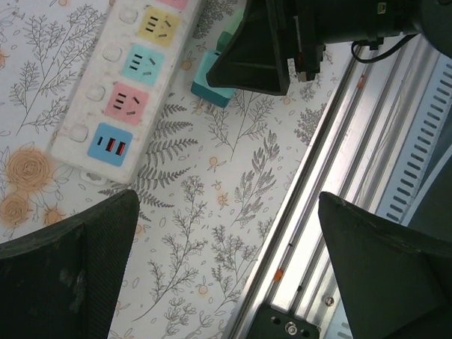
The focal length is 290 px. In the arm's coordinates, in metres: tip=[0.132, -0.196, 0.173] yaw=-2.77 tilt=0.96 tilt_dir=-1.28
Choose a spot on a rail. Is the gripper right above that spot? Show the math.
Rail: at (340, 167)
Going straight down, the gripper lands at: (212, 190)
Error right in the image ≈ 0.146 m
Error up in the image ≈ 0.026 m
Image right, in the arm's axes = (cos(yaw), sin(yaw)) = (cos(-2.77), sin(-2.77)) = (-0.932, -0.363)
Image up, in the arm's axes = (-sin(yaw), cos(yaw)) = (0.363, -0.932)
Move = error right × image right + error up × image up = 0.146 × (-0.932, -0.363) + 0.026 × (0.363, -0.932) = (-0.127, -0.077) m
Target = tip + move = (0.132, -0.196) + (-0.127, -0.077) = (0.005, -0.273) m
Distance to move = √((-0.127)² + (-0.077)²) = 0.149 m
Lined up (within 0.02 m)? 0.149 ≥ 0.02, so no
